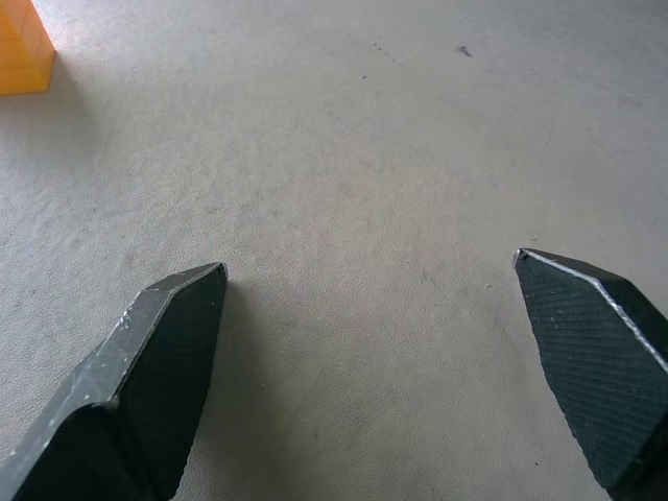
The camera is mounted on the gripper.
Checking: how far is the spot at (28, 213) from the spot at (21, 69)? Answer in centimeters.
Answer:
Approx. 6.1 centimetres.
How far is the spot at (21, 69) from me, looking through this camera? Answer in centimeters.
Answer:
Approx. 13.7 centimetres.
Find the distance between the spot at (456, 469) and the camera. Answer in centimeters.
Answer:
Approx. 8.2 centimetres.
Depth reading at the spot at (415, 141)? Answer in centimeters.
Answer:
Approx. 14.2 centimetres.
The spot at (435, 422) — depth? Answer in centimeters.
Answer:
Approx. 8.7 centimetres.
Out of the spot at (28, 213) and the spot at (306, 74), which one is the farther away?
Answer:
The spot at (306, 74).
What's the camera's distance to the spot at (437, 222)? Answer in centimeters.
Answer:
Approx. 12.0 centimetres.
